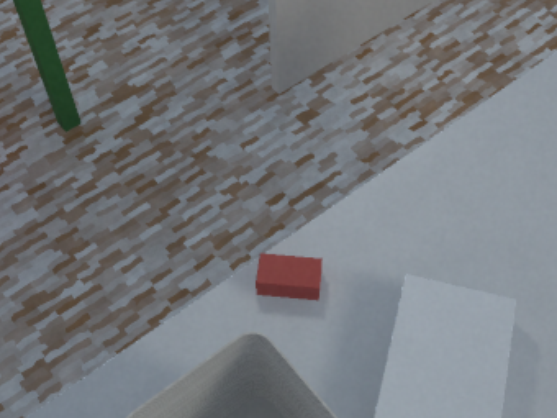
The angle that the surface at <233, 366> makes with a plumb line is 0°.
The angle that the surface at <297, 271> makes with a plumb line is 90°.
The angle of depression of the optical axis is 56°.
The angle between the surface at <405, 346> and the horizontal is 0°.
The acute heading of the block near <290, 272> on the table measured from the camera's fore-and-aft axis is 82°.
